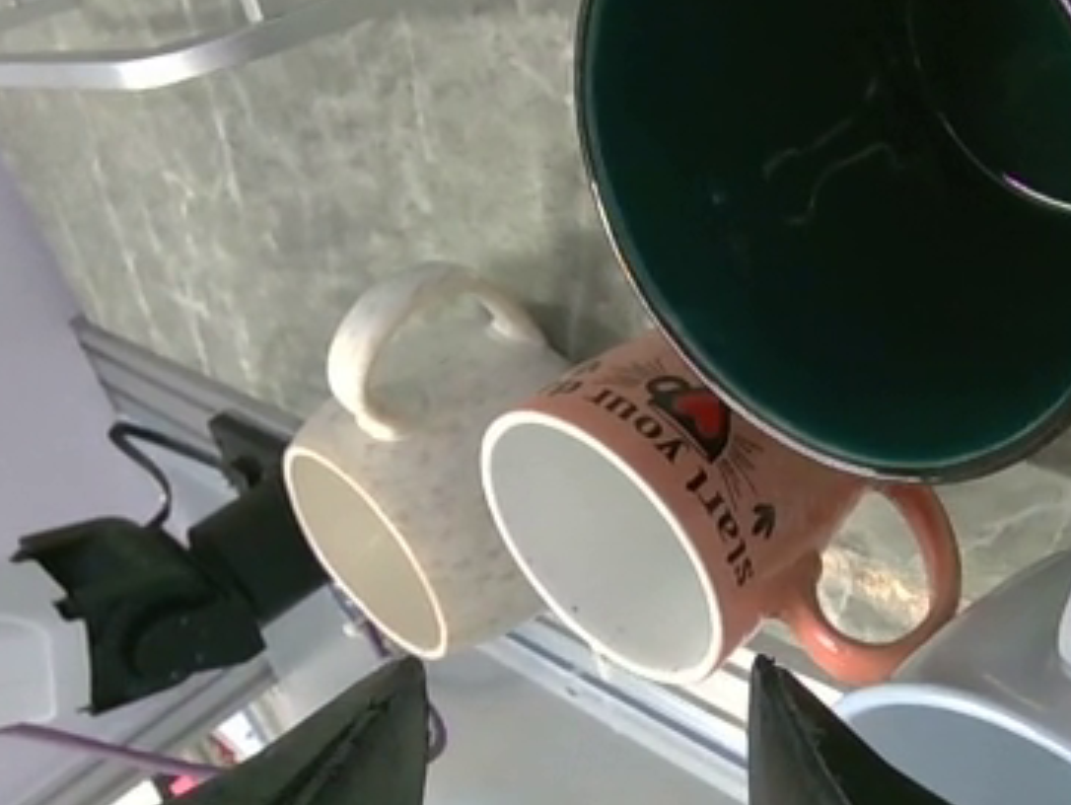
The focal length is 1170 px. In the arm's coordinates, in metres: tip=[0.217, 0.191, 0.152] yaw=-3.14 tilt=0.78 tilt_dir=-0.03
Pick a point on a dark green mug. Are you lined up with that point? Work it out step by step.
Dark green mug: at (939, 108)
Going straight down, the gripper lands at: (850, 467)
Error right in the image ≈ -0.038 m (measured parallel to the ground, though from here the point appears right of the landing spot)
Error up in the image ≈ 0.015 m
Image right, in the arm's axes = (cos(yaw), sin(yaw)) = (cos(-3.14), sin(-3.14)) = (-1.000, -0.002)
Image up, in the arm's axes = (-sin(yaw), cos(yaw)) = (0.002, -1.000)
Move = error right × image right + error up × image up = -0.038 × (-1.000, -0.002) + 0.015 × (0.002, -1.000) = (0.038, -0.015) m
Goal = tip + move = (0.217, 0.191) + (0.038, -0.015) = (0.255, 0.176) m
Distance to move = √(0.038² + (-0.015)²) = 0.041 m
Lined up (within 0.02 m)? 0.041 ≥ 0.02, so no
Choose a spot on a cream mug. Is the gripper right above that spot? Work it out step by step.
Cream mug: at (380, 469)
Going straight down, the gripper lands at: (850, 467)
Error right in the image ≈ -0.146 m
Error up in the image ≈ -0.104 m
Image right, in the arm's axes = (cos(yaw), sin(yaw)) = (cos(-3.14), sin(-3.14)) = (-1.000, -0.002)
Image up, in the arm's axes = (-sin(yaw), cos(yaw)) = (0.002, -1.000)
Move = error right × image right + error up × image up = -0.146 × (-1.000, -0.002) + (-0.104) × (0.002, -1.000) = (0.146, 0.104) m
Goal = tip + move = (0.217, 0.191) + (0.146, 0.104) = (0.363, 0.295) m
Distance to move = √(0.146² + 0.104²) = 0.179 m
Lined up (within 0.02 m)? 0.179 ≥ 0.02, so no
